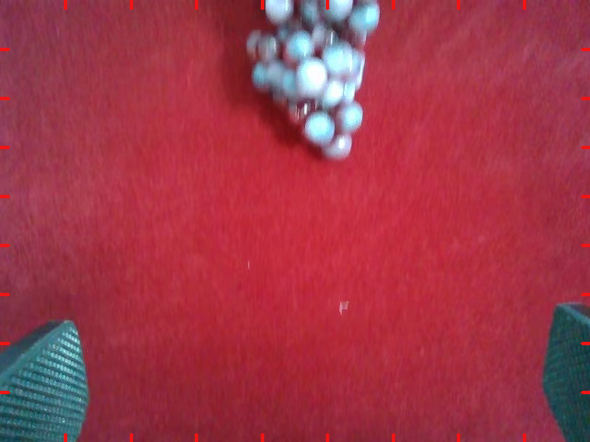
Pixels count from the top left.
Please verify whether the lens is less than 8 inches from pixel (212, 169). no
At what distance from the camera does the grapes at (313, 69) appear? 12.1 inches
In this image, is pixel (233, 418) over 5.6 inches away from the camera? yes
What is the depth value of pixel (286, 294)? 14.1 inches
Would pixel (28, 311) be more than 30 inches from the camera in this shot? no
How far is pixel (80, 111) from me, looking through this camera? 14.8 inches
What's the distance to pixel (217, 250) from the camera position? 14.3 inches
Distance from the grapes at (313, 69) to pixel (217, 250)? 5.2 inches
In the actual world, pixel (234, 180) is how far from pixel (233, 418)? 5.9 inches
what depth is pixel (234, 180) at 14.6 inches
